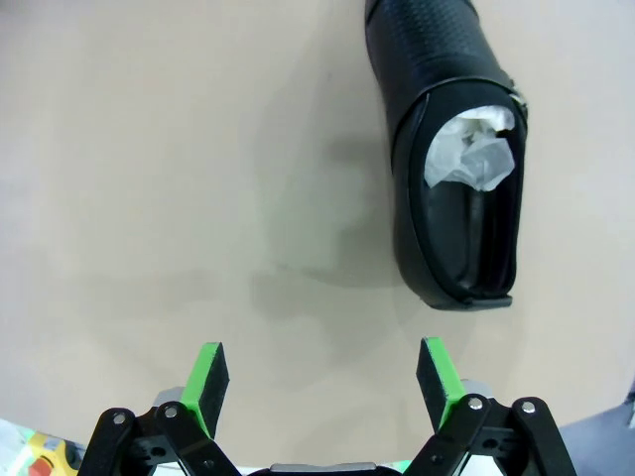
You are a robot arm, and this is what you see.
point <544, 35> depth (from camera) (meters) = 0.231
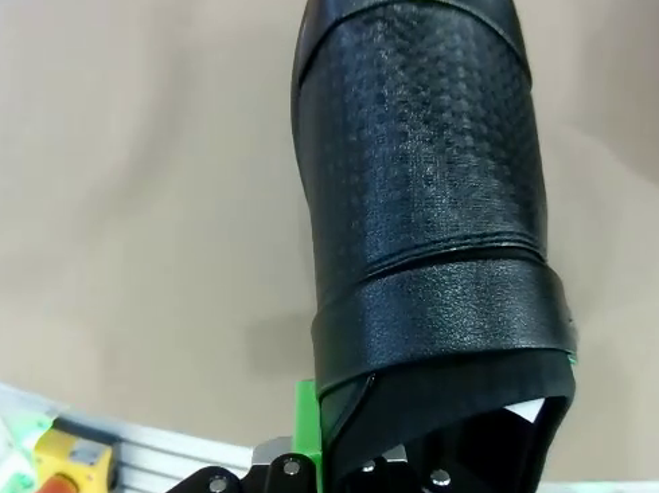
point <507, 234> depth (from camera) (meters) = 0.111
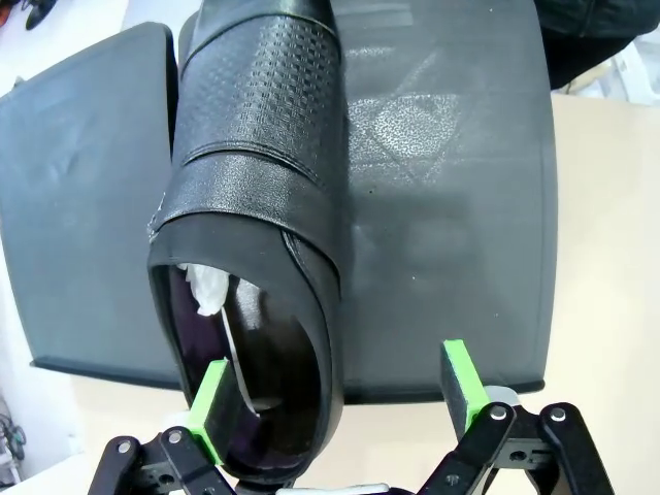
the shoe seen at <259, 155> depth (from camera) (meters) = 0.121
